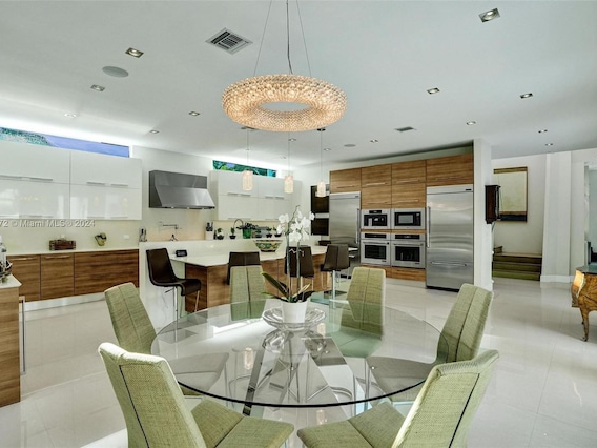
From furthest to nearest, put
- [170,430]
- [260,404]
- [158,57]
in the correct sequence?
[158,57] → [260,404] → [170,430]

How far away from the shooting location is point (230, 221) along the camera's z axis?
322 inches

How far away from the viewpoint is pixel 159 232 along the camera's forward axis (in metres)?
6.95

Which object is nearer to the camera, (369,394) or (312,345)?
(369,394)

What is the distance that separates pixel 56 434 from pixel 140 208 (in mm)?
4823

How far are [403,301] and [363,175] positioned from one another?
3.24 meters

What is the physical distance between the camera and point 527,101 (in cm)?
412

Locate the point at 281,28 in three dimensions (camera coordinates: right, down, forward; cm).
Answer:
(-13, -150, 258)

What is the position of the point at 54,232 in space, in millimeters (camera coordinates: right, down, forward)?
(-4195, 154, 5727)

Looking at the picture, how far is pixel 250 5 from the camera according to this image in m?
2.31

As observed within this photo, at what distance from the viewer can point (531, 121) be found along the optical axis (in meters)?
4.94

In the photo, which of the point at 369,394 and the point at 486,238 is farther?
the point at 486,238

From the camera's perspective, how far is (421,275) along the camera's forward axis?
6.95m

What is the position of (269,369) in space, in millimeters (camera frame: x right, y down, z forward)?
(-137, 689, 1585)

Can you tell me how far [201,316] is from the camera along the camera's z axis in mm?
2573

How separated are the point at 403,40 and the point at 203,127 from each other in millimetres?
3476

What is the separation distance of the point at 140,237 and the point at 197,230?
1242 millimetres

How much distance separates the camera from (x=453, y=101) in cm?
413

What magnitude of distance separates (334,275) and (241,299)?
2.99 meters

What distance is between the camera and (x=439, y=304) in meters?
5.52

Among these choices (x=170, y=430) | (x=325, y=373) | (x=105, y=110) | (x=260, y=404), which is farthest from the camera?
(x=105, y=110)

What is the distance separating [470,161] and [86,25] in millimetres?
6122

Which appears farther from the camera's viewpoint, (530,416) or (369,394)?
(530,416)
